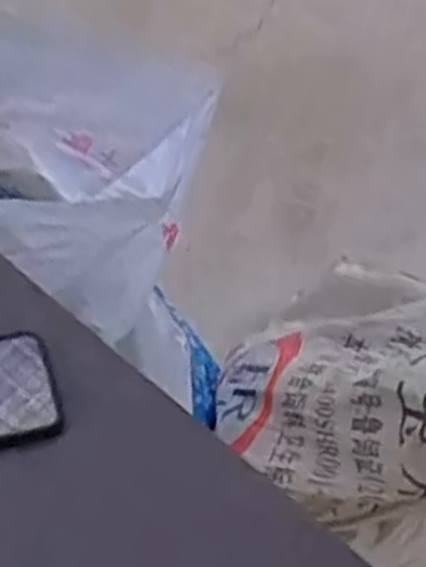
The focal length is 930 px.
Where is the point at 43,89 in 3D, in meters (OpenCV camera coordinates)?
(-0.132, -0.149, 0.758)

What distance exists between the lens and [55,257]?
2.147ft

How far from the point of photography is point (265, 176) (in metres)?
1.216

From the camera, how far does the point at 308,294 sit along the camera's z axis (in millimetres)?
1084

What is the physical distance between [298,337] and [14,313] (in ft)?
1.276

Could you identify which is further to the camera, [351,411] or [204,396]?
[204,396]

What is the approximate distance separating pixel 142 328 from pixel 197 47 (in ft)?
1.922

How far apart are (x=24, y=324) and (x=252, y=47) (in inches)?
28.18

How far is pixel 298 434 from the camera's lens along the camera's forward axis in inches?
33.73

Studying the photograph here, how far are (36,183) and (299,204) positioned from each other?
534 mm

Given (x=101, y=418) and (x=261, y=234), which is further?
(x=261, y=234)

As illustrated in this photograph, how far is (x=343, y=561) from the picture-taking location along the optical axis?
0.509 m

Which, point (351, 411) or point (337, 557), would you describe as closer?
point (337, 557)

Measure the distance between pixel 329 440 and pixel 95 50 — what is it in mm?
383

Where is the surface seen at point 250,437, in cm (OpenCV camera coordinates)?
(3.7, 15.0, 89.0)

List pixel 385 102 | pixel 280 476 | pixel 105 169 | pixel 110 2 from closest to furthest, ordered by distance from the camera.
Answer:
pixel 105 169, pixel 280 476, pixel 385 102, pixel 110 2

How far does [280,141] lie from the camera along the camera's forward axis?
121.6 cm

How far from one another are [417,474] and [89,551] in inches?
14.42

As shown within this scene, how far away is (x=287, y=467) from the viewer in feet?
2.819

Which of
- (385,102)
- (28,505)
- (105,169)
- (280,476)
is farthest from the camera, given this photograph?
(385,102)

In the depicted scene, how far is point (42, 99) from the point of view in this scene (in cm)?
76.5

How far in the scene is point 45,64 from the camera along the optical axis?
0.745 meters

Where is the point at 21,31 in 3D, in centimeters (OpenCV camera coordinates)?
(-14.4, -18.7, 73.7)
